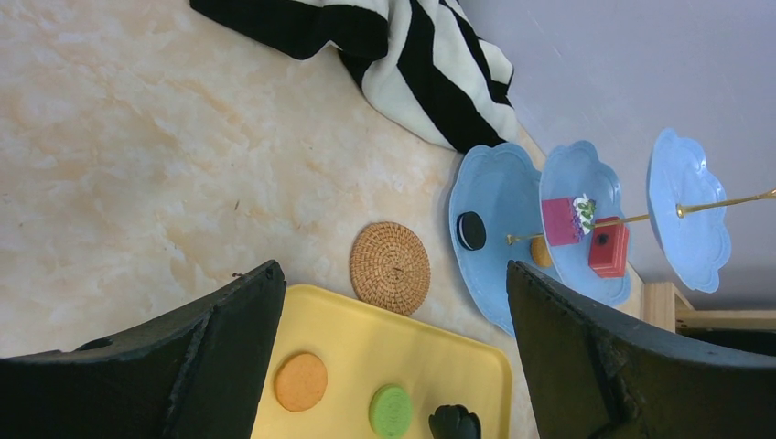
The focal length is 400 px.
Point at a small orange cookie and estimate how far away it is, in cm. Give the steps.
Location: (300, 377)
Endpoints: (282, 364), (319, 400)
Span in the image = √((319 − 282)² + (400 − 364)²) = 52 px
Physical span ≈ 4.2 cm
Distance = focal length × physical span / span in the image = 400 × 4.2 / 52 = 32.3 cm
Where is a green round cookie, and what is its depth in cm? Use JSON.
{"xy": [392, 404], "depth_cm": 35.9}
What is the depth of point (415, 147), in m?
0.460
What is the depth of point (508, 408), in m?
0.445
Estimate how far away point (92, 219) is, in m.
0.258
